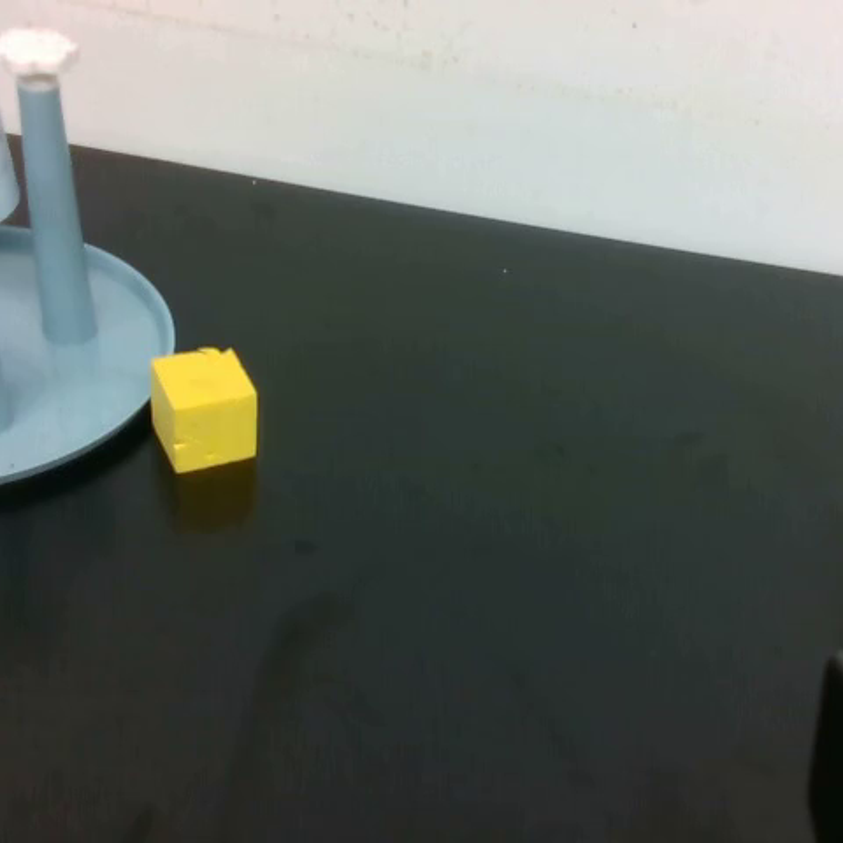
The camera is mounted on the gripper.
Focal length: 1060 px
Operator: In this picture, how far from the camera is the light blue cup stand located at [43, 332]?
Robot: Roughly 41.2 cm.
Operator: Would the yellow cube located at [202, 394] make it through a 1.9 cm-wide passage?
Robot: no
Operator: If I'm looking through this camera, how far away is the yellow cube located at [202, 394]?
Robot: Somewhere near 36.9 cm.
